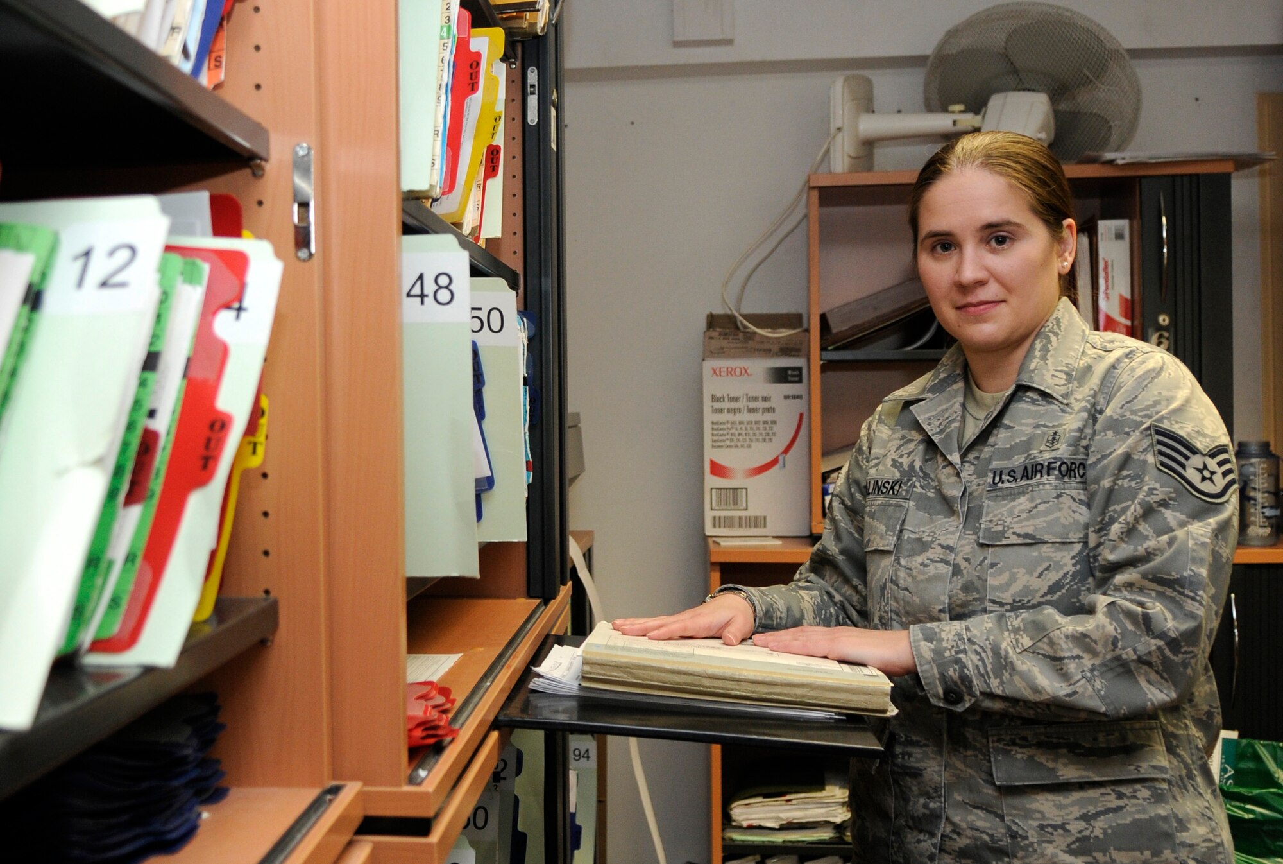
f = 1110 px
(1) Does the width of the cardboard box exceed 0.2 m?
[A] No
[B] Yes
Solution: [A] No
(2) The paper document at (571, 683) is how far from the cardboard box at (757, 430)?
[A] 0.97 m
[B] 1.81 m
Solution: [A] 0.97 m
(3) If you measured the paper document at (571, 683) with a tape, what would you get along its longest side?
[A] 0.09 m
[B] 0.16 m
[C] 0.44 m
[D] 0.26 m
Solution: [D] 0.26 m
(4) Guess how far the cardboard box is from the lens.
[A] 1.85 m
[B] 2.65 m
[C] 1.29 m
Solution: [A] 1.85 m
